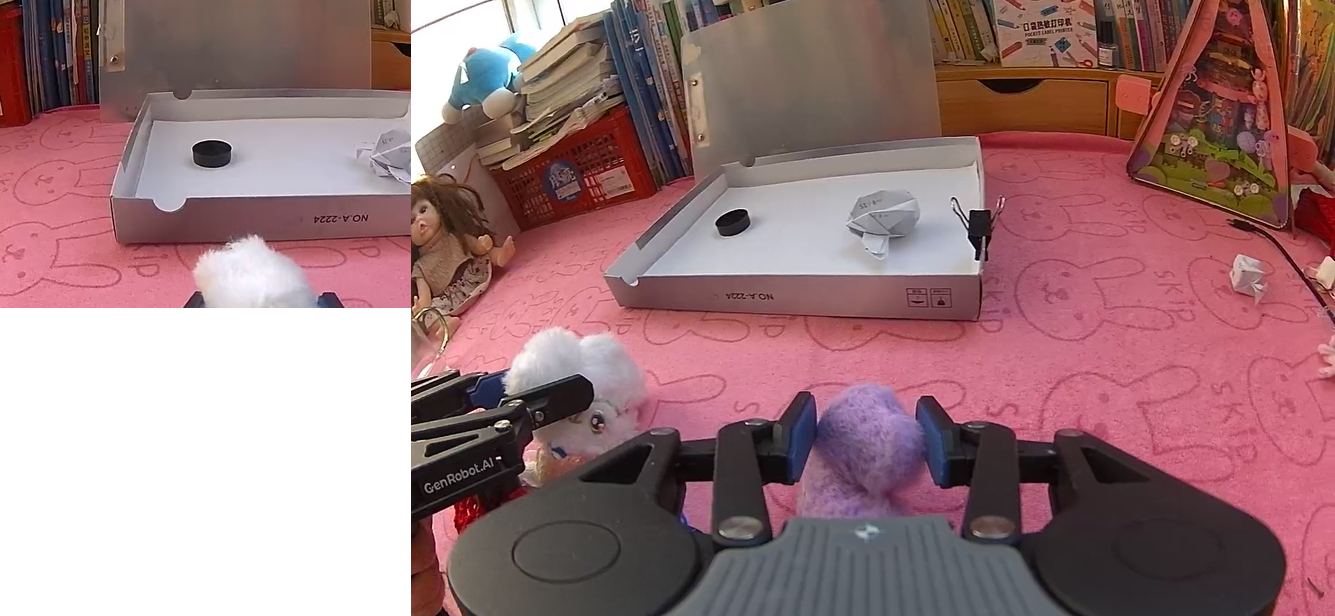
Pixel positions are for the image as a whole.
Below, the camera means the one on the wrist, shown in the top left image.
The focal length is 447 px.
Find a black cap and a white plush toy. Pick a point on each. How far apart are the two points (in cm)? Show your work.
Black cap: pixel (212, 153), depth ≈ 37.1 cm
White plush toy: pixel (256, 302), depth ≈ 12.5 cm
Offset in the image plane ≈ 8.0 cm
Depth offset = 37.1 - 12.5 = 24.6 cm
Distance = sqrt(offset in the image plane^2 + depth offset^2) = sqrt(8.0^2 + 24.6^2) = 25.9 cm
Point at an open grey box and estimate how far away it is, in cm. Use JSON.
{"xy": [312, 215], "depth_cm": 28.4}
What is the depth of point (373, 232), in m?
0.297
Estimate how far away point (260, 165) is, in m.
0.379
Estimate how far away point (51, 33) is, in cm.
44.8
